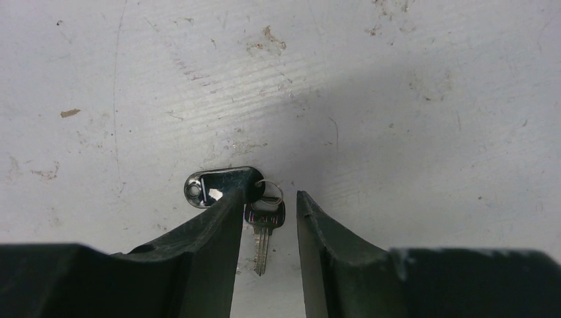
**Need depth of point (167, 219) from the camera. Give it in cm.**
About 17.8 centimetres from the camera.

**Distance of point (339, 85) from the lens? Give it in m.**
Approximately 0.158 metres.

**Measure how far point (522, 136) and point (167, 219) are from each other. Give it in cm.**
roughly 21.2 centimetres

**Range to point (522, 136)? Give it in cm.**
Depth: 15.8 centimetres.

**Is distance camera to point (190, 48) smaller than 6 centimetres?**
Nope

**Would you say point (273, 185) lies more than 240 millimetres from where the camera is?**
Nope

